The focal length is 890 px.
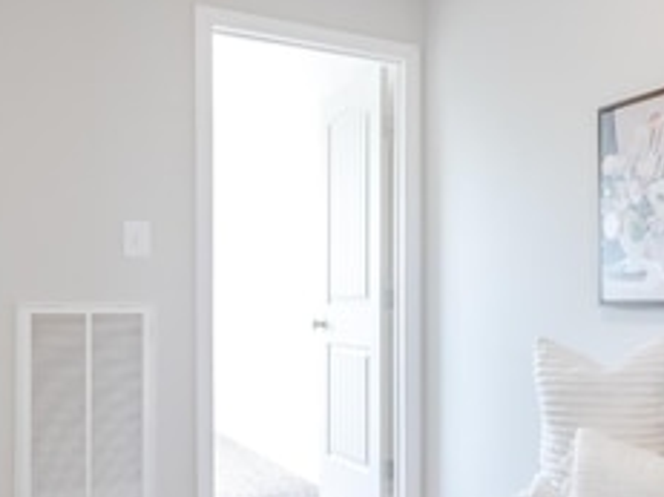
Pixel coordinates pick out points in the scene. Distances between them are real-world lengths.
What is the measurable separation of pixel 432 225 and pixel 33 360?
1.46m

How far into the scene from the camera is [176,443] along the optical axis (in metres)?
3.31

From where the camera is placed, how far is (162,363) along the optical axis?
3314 millimetres

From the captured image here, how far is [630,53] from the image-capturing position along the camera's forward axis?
7.90 feet

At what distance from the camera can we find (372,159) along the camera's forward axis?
383 centimetres

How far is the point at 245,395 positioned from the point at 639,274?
4400 mm

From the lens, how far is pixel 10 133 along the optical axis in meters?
3.22

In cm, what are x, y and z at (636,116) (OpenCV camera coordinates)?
(82, -36, 234)

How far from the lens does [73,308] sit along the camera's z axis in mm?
3238

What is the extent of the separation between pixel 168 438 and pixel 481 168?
1.45 meters

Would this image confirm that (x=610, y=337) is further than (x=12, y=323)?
No

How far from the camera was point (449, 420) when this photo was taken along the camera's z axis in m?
3.36

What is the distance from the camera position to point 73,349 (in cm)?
323

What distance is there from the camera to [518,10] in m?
3.00

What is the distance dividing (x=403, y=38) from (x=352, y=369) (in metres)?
1.42

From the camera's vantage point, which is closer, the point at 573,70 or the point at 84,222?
the point at 573,70

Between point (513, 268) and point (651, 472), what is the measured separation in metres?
1.18

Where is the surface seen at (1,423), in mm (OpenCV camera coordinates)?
(-1012, 575, 3150)

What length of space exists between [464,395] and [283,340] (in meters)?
2.48

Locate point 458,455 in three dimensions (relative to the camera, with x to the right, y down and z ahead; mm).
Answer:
(474, 779, 3284)
